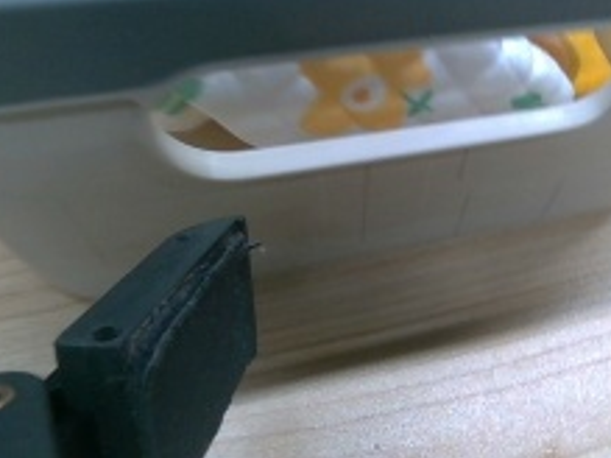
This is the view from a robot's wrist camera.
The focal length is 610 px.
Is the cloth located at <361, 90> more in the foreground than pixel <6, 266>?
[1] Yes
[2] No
1
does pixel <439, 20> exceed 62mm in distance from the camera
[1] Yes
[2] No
1
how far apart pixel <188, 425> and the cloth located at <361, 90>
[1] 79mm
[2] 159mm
1
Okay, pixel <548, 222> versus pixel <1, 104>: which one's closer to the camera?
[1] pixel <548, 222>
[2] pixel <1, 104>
2
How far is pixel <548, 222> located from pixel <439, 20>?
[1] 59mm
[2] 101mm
2
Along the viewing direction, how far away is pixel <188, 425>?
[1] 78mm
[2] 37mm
1
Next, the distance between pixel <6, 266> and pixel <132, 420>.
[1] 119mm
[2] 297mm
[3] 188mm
1
